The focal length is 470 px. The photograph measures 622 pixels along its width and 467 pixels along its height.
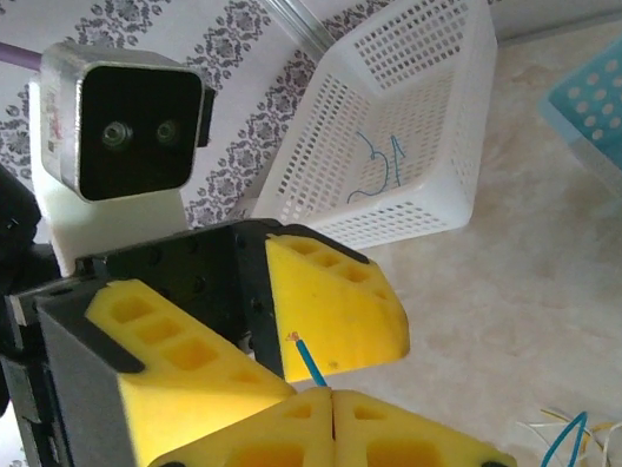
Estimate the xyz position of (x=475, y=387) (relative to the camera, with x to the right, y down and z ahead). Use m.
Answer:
(0.125, 0.117, 0.345)

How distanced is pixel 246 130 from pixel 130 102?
2.186ft

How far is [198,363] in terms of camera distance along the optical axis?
10.9cm

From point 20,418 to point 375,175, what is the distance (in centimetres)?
49.8

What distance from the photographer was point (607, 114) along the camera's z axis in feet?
1.150

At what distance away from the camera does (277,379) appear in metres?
0.104

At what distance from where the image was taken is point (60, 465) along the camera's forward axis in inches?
5.79

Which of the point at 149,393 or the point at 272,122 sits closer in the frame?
the point at 149,393

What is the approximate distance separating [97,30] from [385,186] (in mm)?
460

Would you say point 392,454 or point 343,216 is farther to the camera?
point 343,216

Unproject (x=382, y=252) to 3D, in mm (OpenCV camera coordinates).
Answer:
(78, 21, 508)

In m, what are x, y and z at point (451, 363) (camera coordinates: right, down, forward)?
(0.114, 0.106, 0.370)

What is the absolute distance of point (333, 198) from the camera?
0.600 metres

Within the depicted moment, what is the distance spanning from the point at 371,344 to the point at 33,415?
0.102 meters

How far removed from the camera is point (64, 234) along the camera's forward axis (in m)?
0.161

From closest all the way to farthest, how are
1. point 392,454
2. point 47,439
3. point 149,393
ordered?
point 392,454, point 149,393, point 47,439

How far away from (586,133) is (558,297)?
0.440 ft

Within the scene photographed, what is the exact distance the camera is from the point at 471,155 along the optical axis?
0.437 meters

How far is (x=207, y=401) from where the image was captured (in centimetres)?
9.7

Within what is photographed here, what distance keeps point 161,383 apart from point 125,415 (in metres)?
0.011

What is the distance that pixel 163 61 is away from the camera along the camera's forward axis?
0.492 ft

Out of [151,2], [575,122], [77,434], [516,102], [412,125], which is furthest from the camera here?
[151,2]

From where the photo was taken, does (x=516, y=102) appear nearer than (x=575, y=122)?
No
